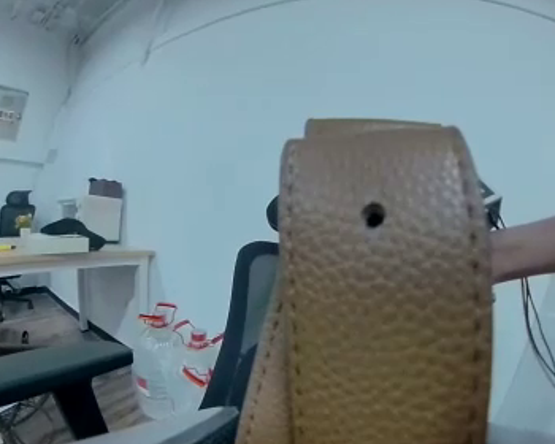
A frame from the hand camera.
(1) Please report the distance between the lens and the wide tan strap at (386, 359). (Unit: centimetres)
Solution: It's about 5.1 cm away.
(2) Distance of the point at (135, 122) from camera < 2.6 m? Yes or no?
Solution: yes
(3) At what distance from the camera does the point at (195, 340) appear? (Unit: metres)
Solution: Depth: 0.811 m.
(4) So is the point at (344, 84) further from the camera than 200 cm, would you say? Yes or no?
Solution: no
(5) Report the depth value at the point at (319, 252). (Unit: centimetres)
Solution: Its depth is about 6.4 cm.
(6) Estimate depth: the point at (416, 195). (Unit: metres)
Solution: Depth: 0.062 m.
